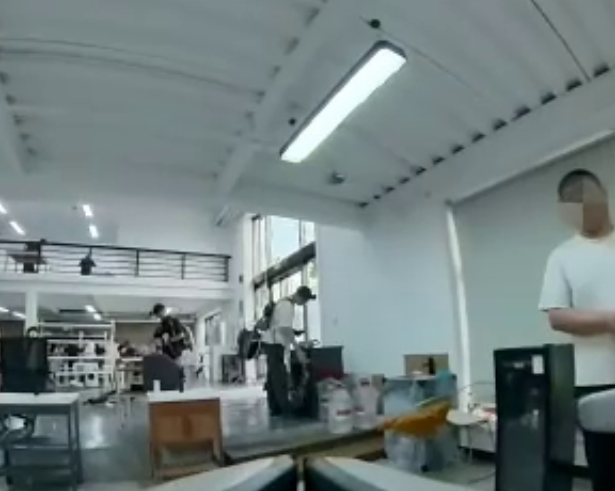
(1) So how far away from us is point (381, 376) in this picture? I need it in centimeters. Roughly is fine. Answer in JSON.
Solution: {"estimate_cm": 352}
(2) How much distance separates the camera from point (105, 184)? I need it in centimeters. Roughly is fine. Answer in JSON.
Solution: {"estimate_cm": 292}
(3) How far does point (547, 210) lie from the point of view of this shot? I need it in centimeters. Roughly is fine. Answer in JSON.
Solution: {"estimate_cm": 256}
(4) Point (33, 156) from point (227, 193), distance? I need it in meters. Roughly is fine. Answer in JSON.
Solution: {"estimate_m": 2.03}
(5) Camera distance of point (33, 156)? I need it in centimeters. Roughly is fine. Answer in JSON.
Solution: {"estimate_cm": 258}
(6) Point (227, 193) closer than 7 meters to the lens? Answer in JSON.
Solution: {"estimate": true}
